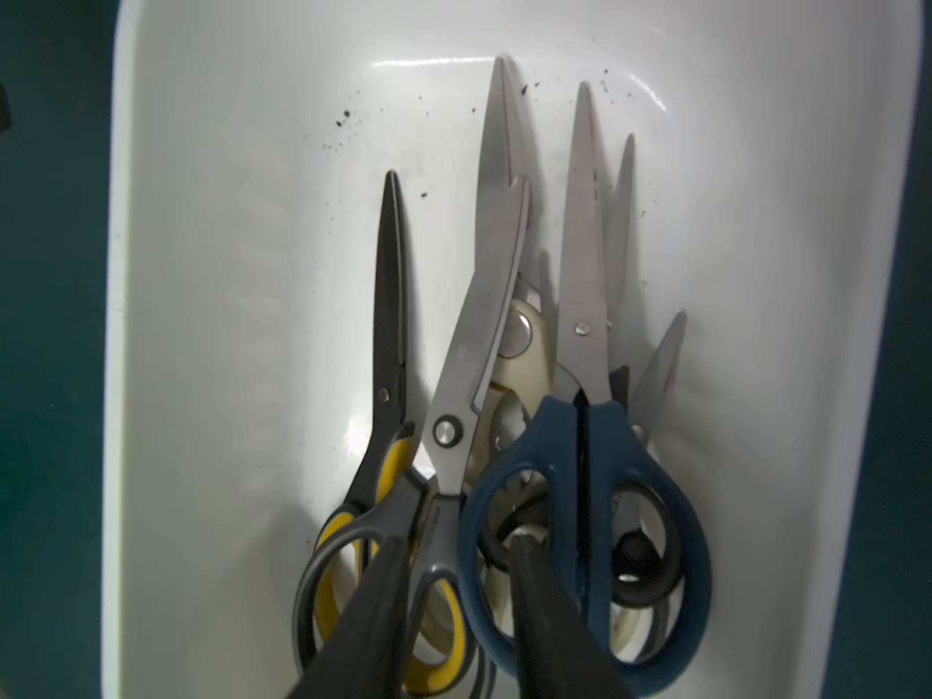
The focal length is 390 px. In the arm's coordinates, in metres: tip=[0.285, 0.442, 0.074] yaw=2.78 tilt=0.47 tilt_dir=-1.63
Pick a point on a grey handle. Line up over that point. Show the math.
Grey handle: pixel (437, 569)
Spot straight below the gripper: (452, 522)
Error right in the picture ~ -0.005 m
Error up in the picture ~ -0.013 m
Picture right, in the arm's axes = (cos(yaw), sin(yaw)) = (cos(2.78), sin(2.78)) = (-0.935, 0.354)
Picture up, in the arm's axes = (-sin(yaw), cos(yaw)) = (-0.354, -0.935)
Move = error right * picture right + error up * picture up = -0.005 * (-0.935, 0.354) + (-0.013) * (-0.354, -0.935) = (0.009, 0.010) m
Goal = tip + move = (0.285, 0.442) + (0.009, 0.010) = (0.294, 0.452) m
Distance to move = sqrt(0.009**2 + 0.010**2) = 0.013 m
Lined up already (within 0.02 m)? 0.013 < 0.02, so yes
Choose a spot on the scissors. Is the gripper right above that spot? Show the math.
Scissors: pixel (483, 289)
Spot straight below the gripper: (452, 522)
Error right in the picture ~ 0.007 m
Error up in the picture ~ 0.068 m
Picture right, in the arm's axes = (cos(yaw), sin(yaw)) = (cos(2.78), sin(2.78)) = (-0.935, 0.354)
Picture up, in the arm's axes = (-sin(yaw), cos(yaw)) = (-0.354, -0.935)
Move = error right * picture right + error up * picture up = 0.007 * (-0.935, 0.354) + 0.068 * (-0.354, -0.935) = (-0.031, -0.061) m
Goal = tip + move = (0.285, 0.442) + (-0.031, -0.061) = (0.254, 0.381) m
Distance to move = sqrt((-0.031)**2 + (-0.061)**2) = 0.068 m
Lined up (within 0.02 m)? 0.068 >= 0.02, so no
